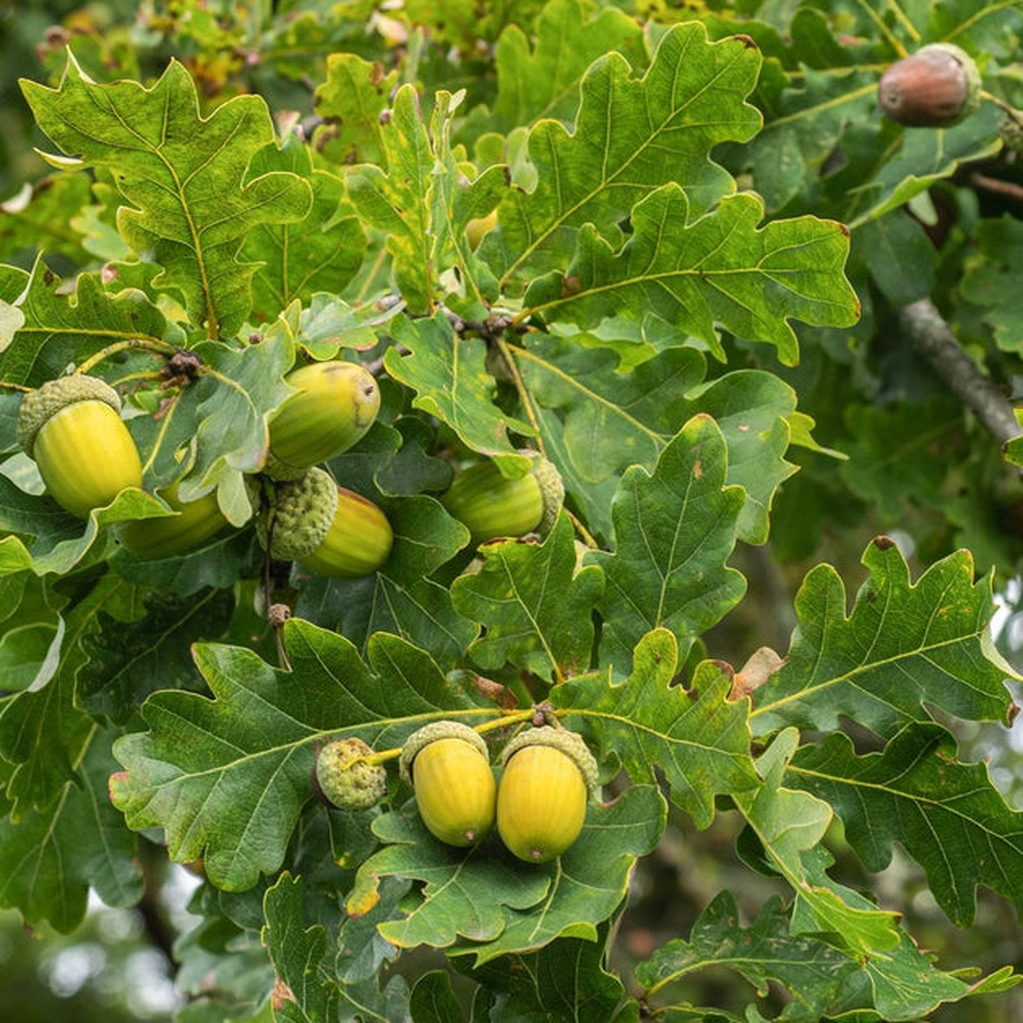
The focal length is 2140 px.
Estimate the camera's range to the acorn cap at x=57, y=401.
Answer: 0.422 meters
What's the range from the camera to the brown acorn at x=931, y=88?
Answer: 0.585 meters
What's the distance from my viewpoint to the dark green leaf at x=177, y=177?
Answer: 0.441 meters
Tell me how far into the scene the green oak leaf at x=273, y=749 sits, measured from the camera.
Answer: 0.437 meters
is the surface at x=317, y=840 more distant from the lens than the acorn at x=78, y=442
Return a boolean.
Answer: True
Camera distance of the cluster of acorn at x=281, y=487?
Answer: 0.449 meters
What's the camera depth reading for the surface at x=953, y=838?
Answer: 0.456 meters
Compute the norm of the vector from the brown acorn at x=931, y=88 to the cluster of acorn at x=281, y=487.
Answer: 0.239 meters
